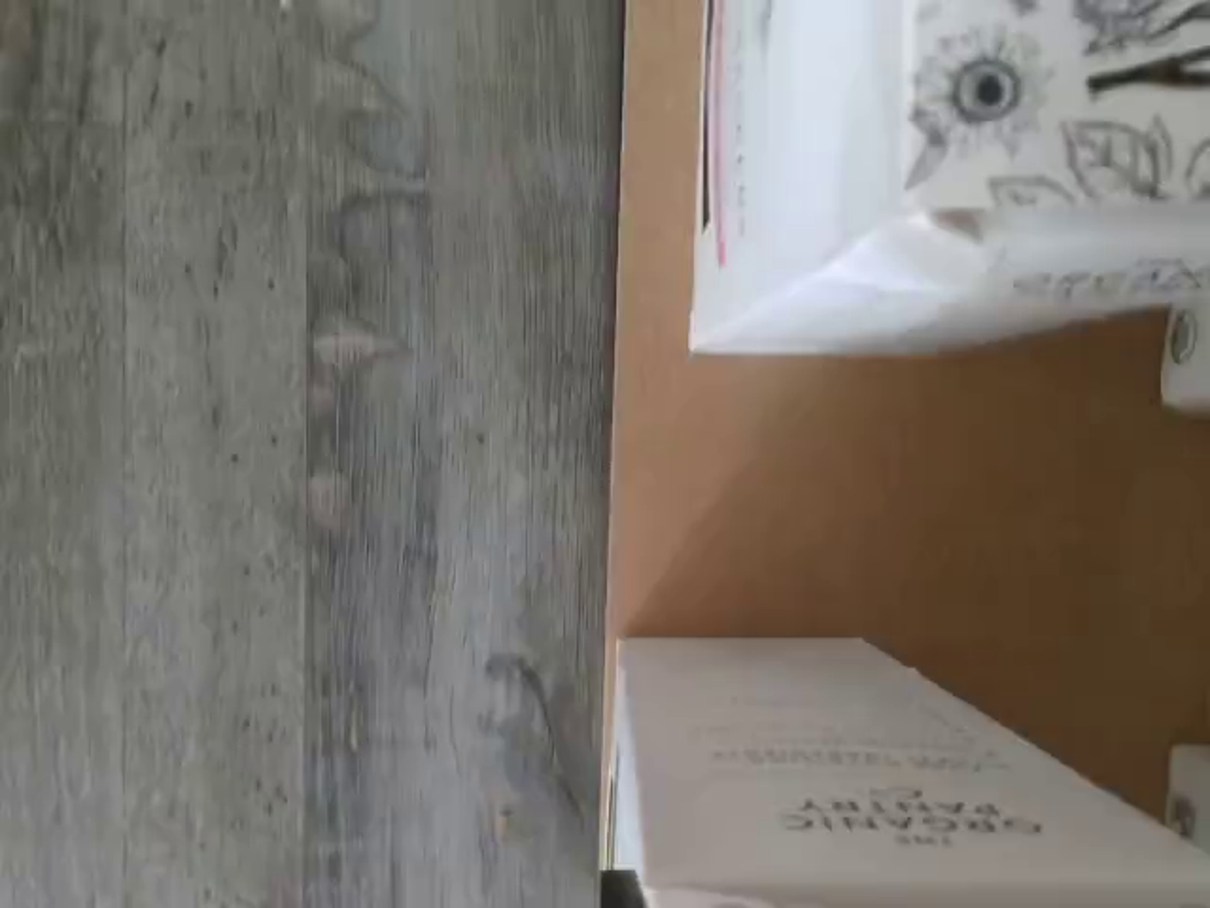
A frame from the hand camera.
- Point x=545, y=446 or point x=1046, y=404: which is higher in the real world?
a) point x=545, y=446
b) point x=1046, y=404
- b) point x=1046, y=404
